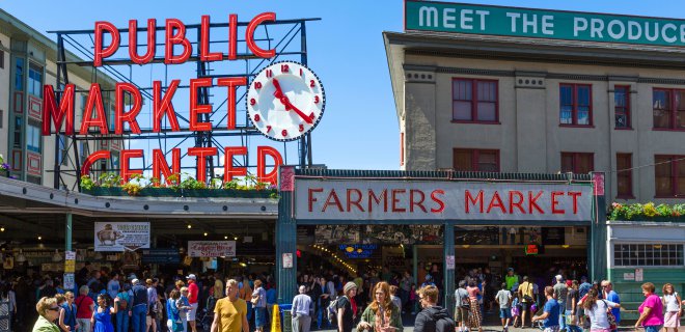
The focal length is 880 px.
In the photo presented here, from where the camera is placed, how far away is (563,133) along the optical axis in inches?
1308

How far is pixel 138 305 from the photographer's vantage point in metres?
23.8

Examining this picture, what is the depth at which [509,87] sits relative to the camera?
108 ft

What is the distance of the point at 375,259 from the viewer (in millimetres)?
40625

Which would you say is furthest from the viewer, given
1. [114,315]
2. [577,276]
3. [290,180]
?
[577,276]

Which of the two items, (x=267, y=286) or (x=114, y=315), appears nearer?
(x=114, y=315)

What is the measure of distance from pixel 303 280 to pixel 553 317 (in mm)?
11110

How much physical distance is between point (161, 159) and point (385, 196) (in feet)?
37.0

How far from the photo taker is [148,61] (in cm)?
3866

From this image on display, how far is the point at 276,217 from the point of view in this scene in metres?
28.5

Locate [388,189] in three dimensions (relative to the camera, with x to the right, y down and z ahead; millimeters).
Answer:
(1520, 768, 29016)

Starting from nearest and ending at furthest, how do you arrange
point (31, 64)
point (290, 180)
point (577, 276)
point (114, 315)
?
point (114, 315) → point (290, 180) → point (577, 276) → point (31, 64)

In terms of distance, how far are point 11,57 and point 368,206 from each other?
24.5 m

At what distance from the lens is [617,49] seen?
32.6 metres

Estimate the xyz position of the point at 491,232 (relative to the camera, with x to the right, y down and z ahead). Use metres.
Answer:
(5.30, 2.38, 31.38)

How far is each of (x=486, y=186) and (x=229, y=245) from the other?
9257 millimetres

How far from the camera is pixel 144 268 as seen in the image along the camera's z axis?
34594 millimetres

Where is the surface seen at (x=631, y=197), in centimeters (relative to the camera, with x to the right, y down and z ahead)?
(1098, 120, 3350)

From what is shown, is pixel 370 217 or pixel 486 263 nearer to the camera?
pixel 370 217

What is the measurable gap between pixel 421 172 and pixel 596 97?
858 cm

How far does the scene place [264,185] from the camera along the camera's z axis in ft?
94.8

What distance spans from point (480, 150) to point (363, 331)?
67.8 feet

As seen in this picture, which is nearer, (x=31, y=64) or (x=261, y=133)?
(x=261, y=133)
